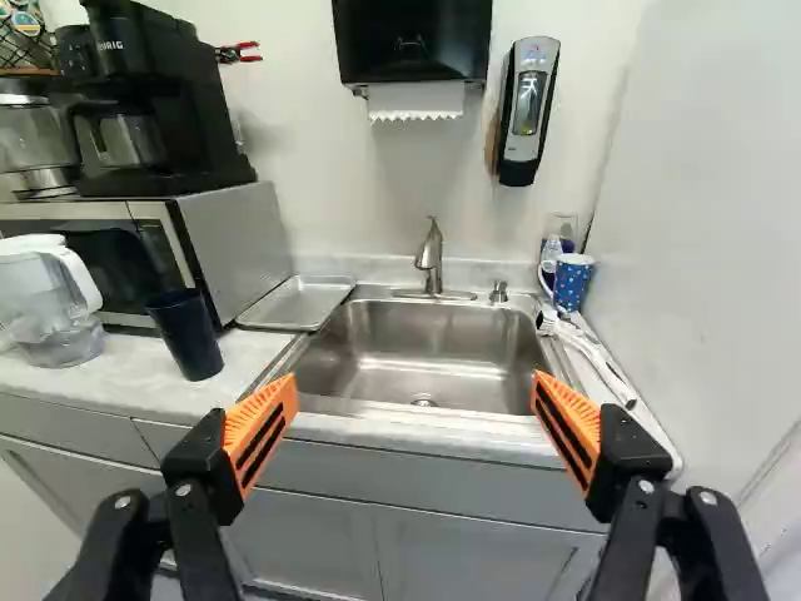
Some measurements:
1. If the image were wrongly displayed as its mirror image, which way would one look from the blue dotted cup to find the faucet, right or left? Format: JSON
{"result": "right"}
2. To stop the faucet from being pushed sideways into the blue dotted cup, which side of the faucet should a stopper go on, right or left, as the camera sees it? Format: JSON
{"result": "right"}
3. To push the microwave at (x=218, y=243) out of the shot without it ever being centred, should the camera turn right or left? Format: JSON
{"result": "right"}
